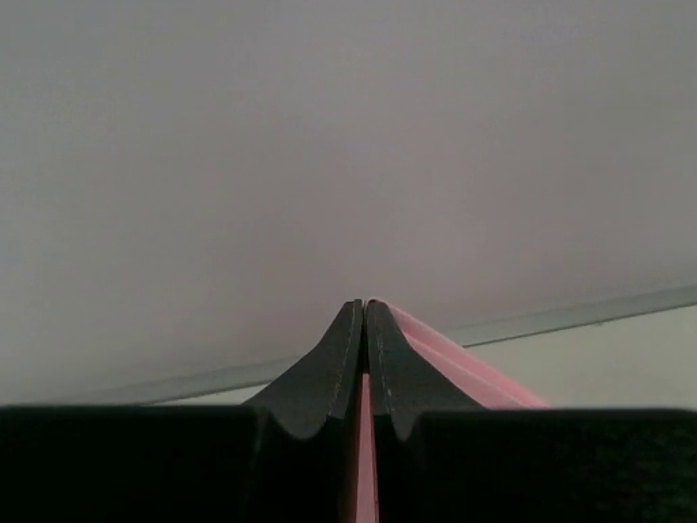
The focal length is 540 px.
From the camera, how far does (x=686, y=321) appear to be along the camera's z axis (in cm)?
56.0

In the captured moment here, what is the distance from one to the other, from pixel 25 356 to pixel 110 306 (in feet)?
0.361

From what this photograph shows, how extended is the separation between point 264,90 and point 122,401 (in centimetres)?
37.7

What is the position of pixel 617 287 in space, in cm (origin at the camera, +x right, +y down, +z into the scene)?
(29.3, 2.8, 56.6)

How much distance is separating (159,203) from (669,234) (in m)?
0.472

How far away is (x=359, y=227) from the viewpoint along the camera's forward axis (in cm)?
44.3

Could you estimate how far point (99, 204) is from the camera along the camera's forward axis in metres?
0.389

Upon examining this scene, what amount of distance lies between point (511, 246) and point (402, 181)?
0.465ft

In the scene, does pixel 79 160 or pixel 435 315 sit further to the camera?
pixel 435 315

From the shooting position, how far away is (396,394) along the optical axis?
8.2cm

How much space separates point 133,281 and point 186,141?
150 mm

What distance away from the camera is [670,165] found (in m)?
0.442

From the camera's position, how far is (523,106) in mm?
377

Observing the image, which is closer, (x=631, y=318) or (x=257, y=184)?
(x=257, y=184)

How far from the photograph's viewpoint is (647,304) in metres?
0.581

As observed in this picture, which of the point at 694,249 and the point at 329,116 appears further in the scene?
the point at 694,249

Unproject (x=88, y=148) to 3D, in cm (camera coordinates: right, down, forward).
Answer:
(-17.1, -7.4, 35.5)

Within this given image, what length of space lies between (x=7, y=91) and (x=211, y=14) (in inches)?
5.16

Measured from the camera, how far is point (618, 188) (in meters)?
0.454

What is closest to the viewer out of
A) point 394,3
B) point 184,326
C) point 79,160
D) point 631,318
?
point 394,3

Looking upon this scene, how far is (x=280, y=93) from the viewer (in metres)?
0.344

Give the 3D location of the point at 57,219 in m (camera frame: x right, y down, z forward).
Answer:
(-0.211, -0.031, 0.394)

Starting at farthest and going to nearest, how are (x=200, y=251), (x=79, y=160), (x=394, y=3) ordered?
(x=200, y=251) > (x=79, y=160) > (x=394, y=3)
